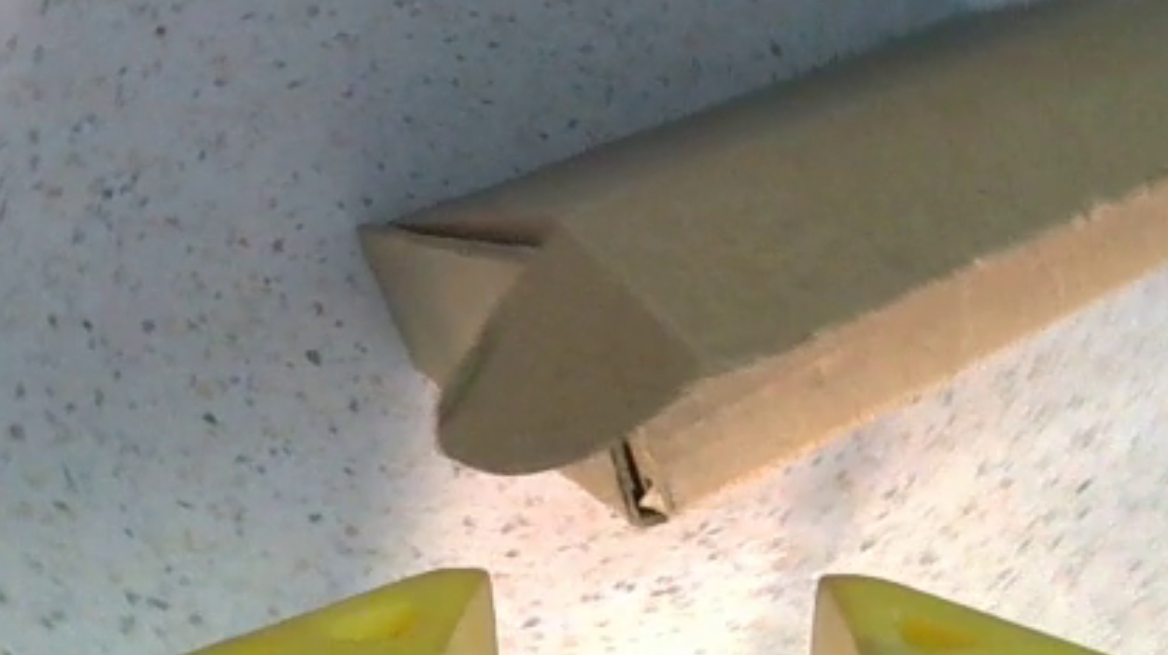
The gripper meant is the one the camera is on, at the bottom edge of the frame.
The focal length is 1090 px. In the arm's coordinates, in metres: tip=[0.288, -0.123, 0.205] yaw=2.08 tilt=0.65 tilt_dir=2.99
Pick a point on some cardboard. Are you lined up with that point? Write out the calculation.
Cardboard: at (668, 312)
Going straight down, the gripper lands at: (326, 391)
Gap right in the picture ≈ 0.013 m
Gap up in the picture ≈ 0.026 m
Picture right, in the arm's axes = (cos(yaw), sin(yaw)) = (cos(2.08), sin(2.08)) = (-0.487, 0.873)
Picture up, in the arm's axes = (-sin(yaw), cos(yaw)) = (-0.873, -0.487)
Move = gap right · picture right + gap up · picture up = 0.013 · (-0.487, 0.873) + 0.026 · (-0.873, -0.487) = (-0.029, -0.001) m
Target = tip + move = (0.288, -0.123) + (-0.029, -0.001) = (0.259, -0.124) m
Distance to move = √((-0.029)² + (-0.001)²) = 0.029 m
Lined up (within 0.02 m)? 0.029 ≥ 0.02, so no
